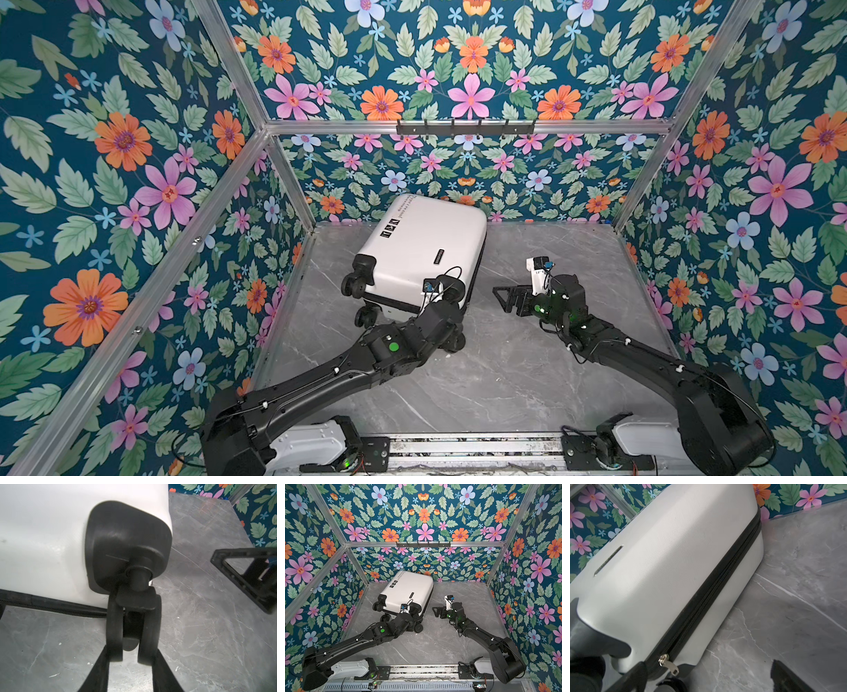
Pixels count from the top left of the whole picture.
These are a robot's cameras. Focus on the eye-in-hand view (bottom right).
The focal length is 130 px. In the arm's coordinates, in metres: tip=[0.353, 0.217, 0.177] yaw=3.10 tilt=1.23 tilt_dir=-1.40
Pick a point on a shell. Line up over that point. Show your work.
Shell: at (656, 573)
Where the gripper would land: (761, 689)
Gap right in the image: about -0.046 m
Gap up in the image: about 0.090 m
Image right, in the arm's axes = (cos(yaw), sin(yaw)) = (cos(3.10), sin(3.10)) = (-0.999, 0.042)
Image up, in the arm's axes = (-sin(yaw), cos(yaw)) = (-0.042, -0.999)
Move = gap right * image right + gap up * image up = -0.046 * (-0.999, 0.042) + 0.090 * (-0.042, -0.999) = (0.042, -0.092) m
New position = tip + move = (0.353, 0.217) + (0.042, -0.092) = (0.395, 0.125) m
Distance to move = sqrt(0.042^2 + (-0.092)^2) = 0.101 m
Lined up to begin with (within 0.02 m)? 0.101 >= 0.02, so no
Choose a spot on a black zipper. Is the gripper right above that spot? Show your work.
Black zipper: at (715, 586)
Where the gripper would land: (761, 689)
Gap right in the image: about -0.014 m
Gap up in the image: about 0.124 m
Image right, in the arm's axes = (cos(yaw), sin(yaw)) = (cos(3.10), sin(3.10)) = (-0.999, 0.042)
Image up, in the arm's axes = (-sin(yaw), cos(yaw)) = (-0.042, -0.999)
Move = gap right * image right + gap up * image up = -0.014 * (-0.999, 0.042) + 0.124 * (-0.042, -0.999) = (0.009, -0.124) m
New position = tip + move = (0.353, 0.217) + (0.009, -0.124) = (0.362, 0.093) m
Distance to move = sqrt(0.009^2 + (-0.124)^2) = 0.124 m
Lined up (within 0.02 m)? 0.124 >= 0.02, so no
